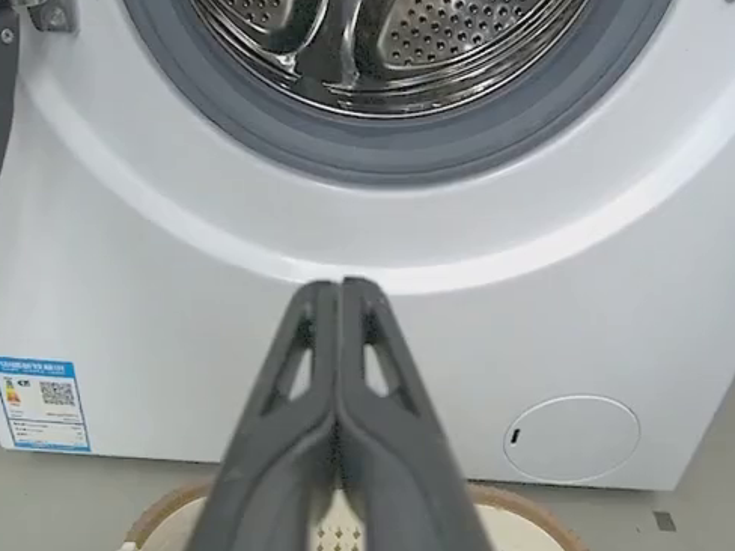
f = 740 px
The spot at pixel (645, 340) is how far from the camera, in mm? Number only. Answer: 558
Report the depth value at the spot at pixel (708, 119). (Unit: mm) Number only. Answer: 468
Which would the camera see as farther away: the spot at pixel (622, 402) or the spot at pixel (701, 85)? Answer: spot at pixel (622, 402)
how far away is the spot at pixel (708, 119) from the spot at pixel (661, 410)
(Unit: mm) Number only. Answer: 252
